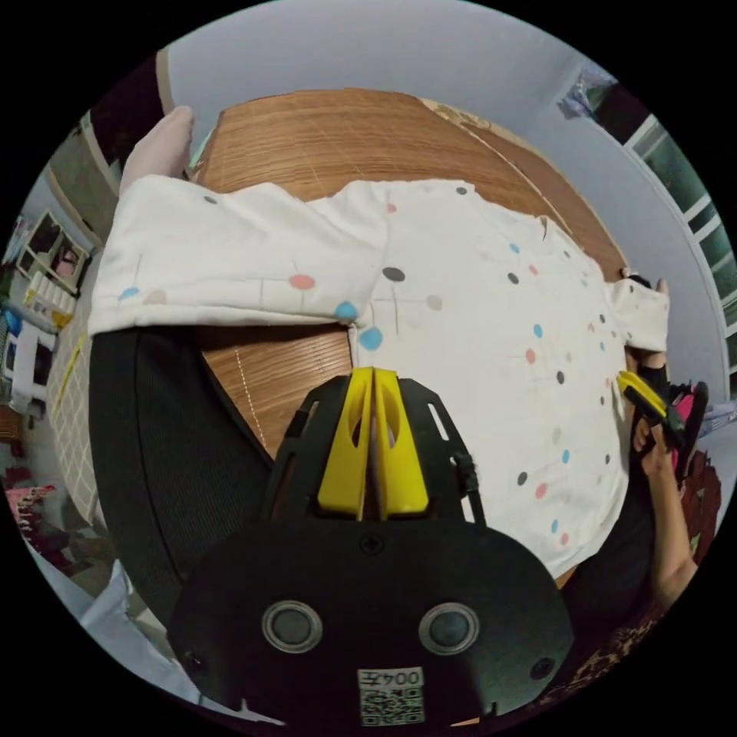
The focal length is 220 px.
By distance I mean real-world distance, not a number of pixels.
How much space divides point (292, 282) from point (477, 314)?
21.0 cm

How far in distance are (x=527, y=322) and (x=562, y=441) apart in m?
0.182

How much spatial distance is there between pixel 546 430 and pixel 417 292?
25.0 centimetres

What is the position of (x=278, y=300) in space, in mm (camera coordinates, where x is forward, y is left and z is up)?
(159, 75, 61)

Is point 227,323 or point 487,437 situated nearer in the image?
point 227,323

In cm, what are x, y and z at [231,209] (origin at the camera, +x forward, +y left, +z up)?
(17.3, 16.2, 19.2)

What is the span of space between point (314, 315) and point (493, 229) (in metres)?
0.337

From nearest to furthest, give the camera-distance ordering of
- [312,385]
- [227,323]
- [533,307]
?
[227,323] < [312,385] < [533,307]

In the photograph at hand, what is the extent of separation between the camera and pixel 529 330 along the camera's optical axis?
0.840ft

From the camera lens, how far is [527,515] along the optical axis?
20.5 centimetres

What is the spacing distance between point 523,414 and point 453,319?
14.8 cm

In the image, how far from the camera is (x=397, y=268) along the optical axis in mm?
227

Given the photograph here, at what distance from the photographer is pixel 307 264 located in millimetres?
188

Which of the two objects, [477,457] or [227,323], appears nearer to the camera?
[227,323]

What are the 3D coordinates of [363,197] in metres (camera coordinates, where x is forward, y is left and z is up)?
(0.226, 0.011, 0.231)

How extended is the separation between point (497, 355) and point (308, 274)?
0.225m

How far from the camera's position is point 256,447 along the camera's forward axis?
0.576 ft

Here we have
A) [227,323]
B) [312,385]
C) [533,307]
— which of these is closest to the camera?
[227,323]

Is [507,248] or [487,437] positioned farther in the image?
[507,248]

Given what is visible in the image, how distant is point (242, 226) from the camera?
17.4 centimetres

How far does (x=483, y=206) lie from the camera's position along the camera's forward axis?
28.8 cm

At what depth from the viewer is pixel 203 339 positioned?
7.16 inches

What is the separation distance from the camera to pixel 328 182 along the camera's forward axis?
24.5 centimetres
